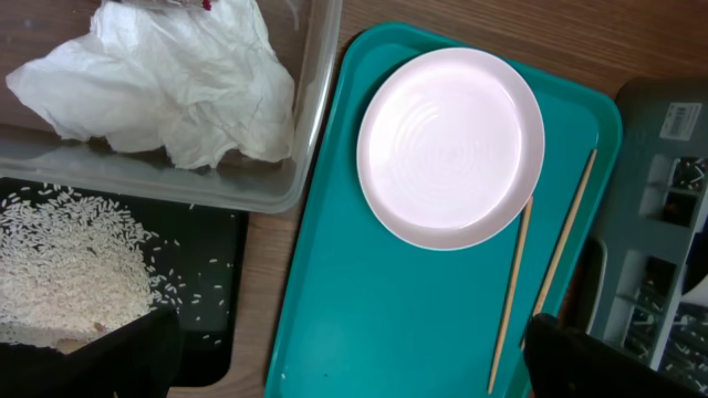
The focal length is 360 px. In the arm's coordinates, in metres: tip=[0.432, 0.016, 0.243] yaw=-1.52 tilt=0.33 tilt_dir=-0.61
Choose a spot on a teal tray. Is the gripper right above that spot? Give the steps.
Teal tray: at (392, 315)
Spot straight below the gripper: (298, 185)
Error right in the image ≈ 0.095 m
Error up in the image ≈ -0.141 m
Image right, in the arm's axes = (cos(yaw), sin(yaw)) = (cos(-1.52), sin(-1.52)) = (0.051, -0.999)
Image up, in the arm's axes = (-sin(yaw), cos(yaw)) = (0.999, 0.051)
Move = error right · image right + error up · image up = 0.095 · (0.051, -0.999) + (-0.141) · (0.999, 0.051) = (-0.136, -0.102) m
Goal = tip + move = (0.432, 0.016) + (-0.136, -0.102) = (0.296, -0.086) m
Length of the move = √((-0.136)² + (-0.102)²) = 0.170 m
Lined up (within 0.02 m)? 0.170 ≥ 0.02, so no
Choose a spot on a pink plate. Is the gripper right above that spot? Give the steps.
Pink plate: at (450, 147)
Spot straight below the gripper: (298, 185)
Error right in the image ≈ 0.145 m
Error up in the image ≈ 0.036 m
Image right, in the arm's axes = (cos(yaw), sin(yaw)) = (cos(-1.52), sin(-1.52)) = (0.051, -0.999)
Image up, in the arm's axes = (-sin(yaw), cos(yaw)) = (0.999, 0.051)
Move = error right · image right + error up · image up = 0.145 · (0.051, -0.999) + 0.036 · (0.999, 0.051) = (0.043, -0.143) m
Goal = tip + move = (0.432, 0.016) + (0.043, -0.143) = (0.475, -0.127) m
Length of the move = √(0.043² + (-0.143)²) = 0.149 m
Lined up (within 0.02 m)? 0.149 ≥ 0.02, so no
